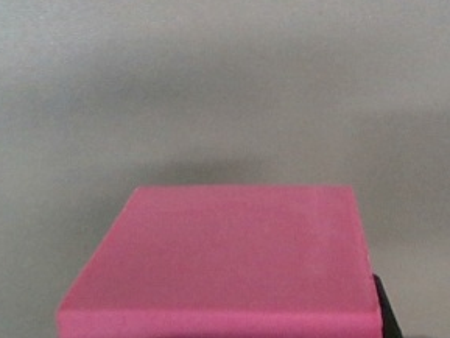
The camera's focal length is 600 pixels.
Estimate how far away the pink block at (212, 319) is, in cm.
11.0
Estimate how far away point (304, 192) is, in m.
0.160
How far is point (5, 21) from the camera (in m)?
0.268
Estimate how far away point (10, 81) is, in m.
0.273
